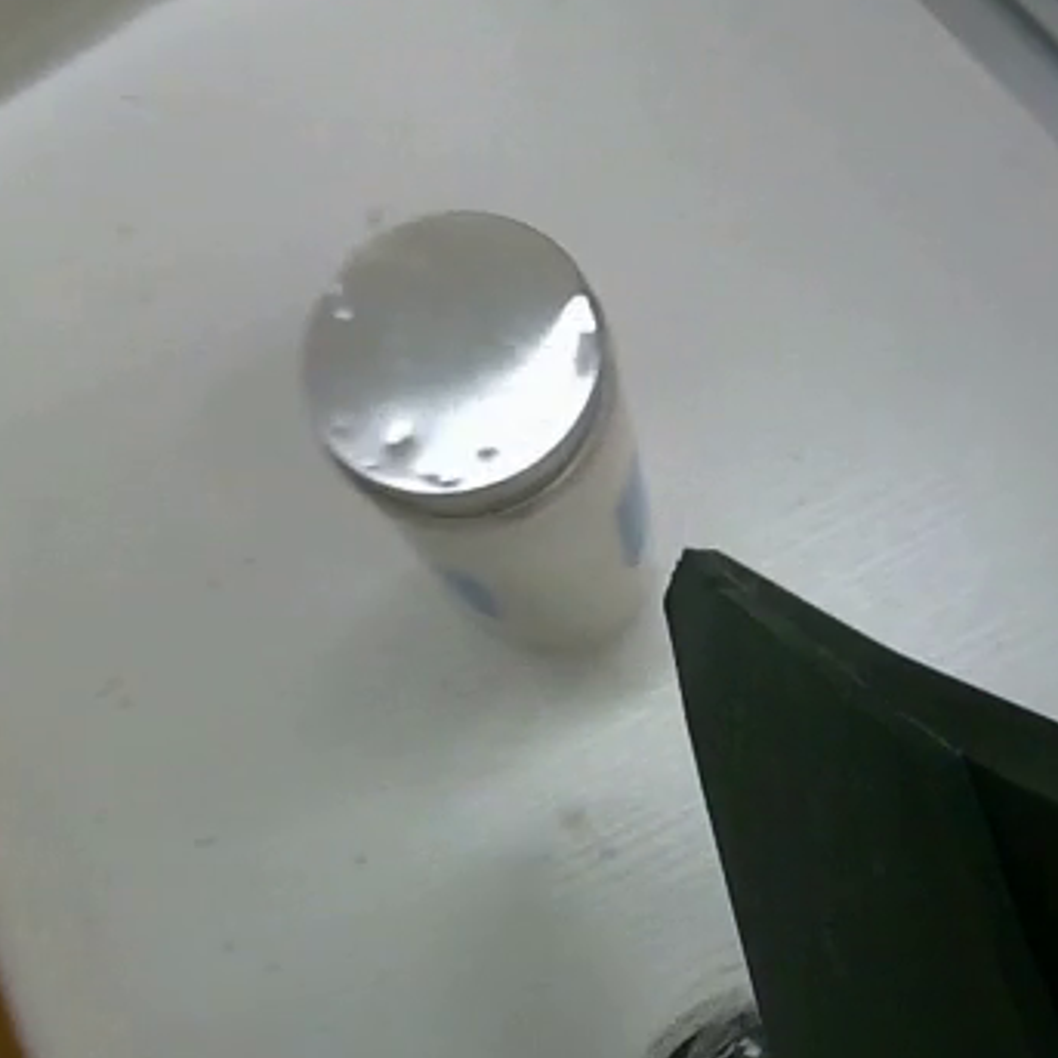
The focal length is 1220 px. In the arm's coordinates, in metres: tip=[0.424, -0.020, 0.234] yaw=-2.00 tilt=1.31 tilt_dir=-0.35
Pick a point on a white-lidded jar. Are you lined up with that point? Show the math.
White-lidded jar: at (467, 405)
Where the gripper would land if lowered straight down: (574, 797)
Offset right in the picture ≈ 0.007 m (measured in the arm's xy plane; from this camera angle, the point appears left of the landing spot)
Offset up in the picture ≈ 0.049 m
Picture right, in the arm's axes = (cos(yaw), sin(yaw)) = (cos(-2.00), sin(-2.00)) = (-0.416, -0.909)
Picture up, in the arm's axes = (-sin(yaw), cos(yaw)) = (0.909, -0.416)
Move = offset right × picture right + offset up × picture up = 0.007 × (-0.416, -0.909) + 0.049 × (0.909, -0.416) = (0.042, -0.027) m
Goal = tip + move = (0.424, -0.020) + (0.042, -0.027) = (0.466, -0.047) m
Distance to move = √(0.042² + (-0.027)²) = 0.050 m
Lined up (within 0.02 m)? 0.050 ≥ 0.02, so no
